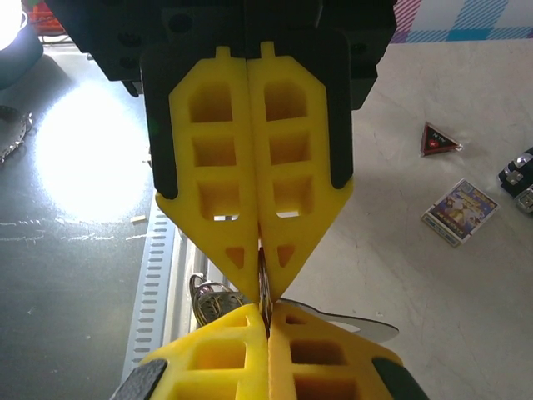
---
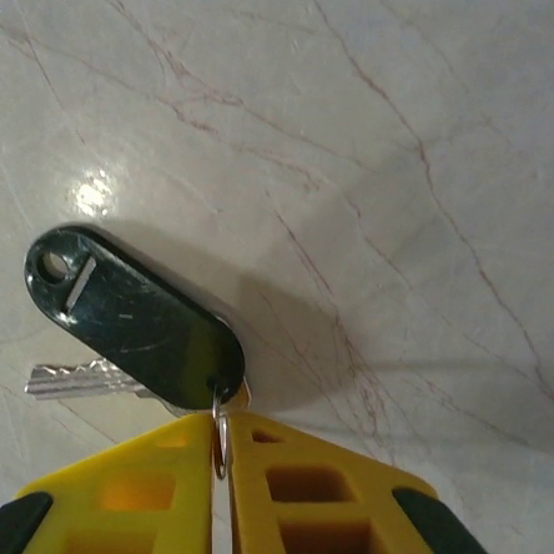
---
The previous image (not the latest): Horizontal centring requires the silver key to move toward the left.
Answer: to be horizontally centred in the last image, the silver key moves right.
